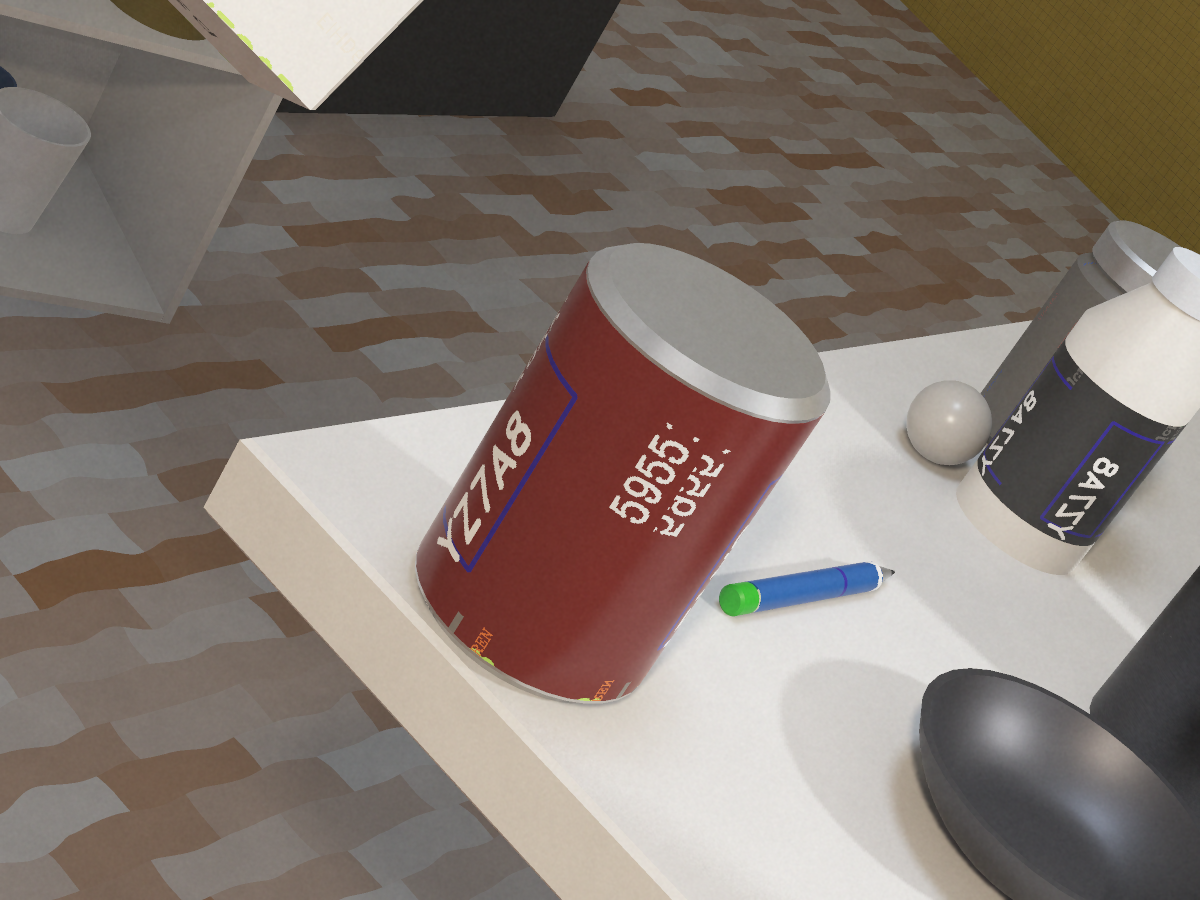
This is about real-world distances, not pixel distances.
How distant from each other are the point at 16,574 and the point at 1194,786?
1.130 meters

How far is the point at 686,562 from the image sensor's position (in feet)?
1.947

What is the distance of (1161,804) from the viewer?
0.697 meters

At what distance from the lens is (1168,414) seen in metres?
0.816

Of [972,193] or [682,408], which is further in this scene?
[972,193]

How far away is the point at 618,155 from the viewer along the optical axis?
3000mm

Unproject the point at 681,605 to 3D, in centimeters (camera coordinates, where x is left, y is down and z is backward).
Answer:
(-2.2, 4.2, -60.8)

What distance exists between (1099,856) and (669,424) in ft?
0.739

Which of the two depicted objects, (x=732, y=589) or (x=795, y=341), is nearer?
(x=795, y=341)

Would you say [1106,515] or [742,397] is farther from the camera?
[1106,515]

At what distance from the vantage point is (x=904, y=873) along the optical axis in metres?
0.636

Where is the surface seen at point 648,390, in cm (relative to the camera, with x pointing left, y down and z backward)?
(-1.2, -1.5, -56.5)

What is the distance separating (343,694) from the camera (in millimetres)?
1755

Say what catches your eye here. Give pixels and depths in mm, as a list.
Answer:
- bottle [1092,423]: 819 mm
- pen [801,588]: 721 mm

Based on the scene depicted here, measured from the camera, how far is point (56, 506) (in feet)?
5.784

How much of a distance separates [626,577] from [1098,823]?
0.201 metres

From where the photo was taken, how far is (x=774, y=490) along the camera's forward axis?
79.0cm

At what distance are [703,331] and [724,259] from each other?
232.5 centimetres
